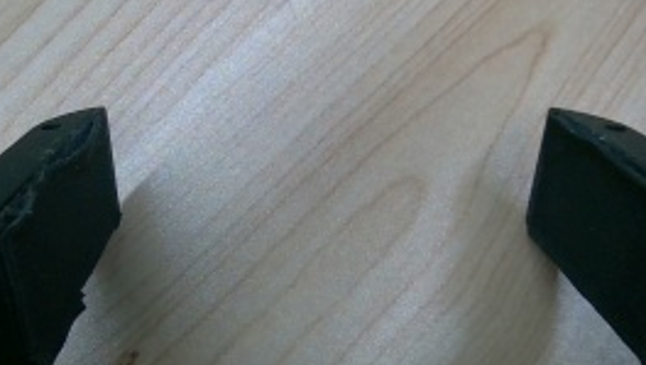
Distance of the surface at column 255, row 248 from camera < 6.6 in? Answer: Yes
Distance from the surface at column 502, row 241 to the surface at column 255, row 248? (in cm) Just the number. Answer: 4.6
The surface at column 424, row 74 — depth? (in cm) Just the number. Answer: 11.4
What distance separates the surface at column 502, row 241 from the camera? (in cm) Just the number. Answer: 10.2
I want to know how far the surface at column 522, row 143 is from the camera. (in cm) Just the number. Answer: 11.0
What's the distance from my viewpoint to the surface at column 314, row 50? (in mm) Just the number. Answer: 114
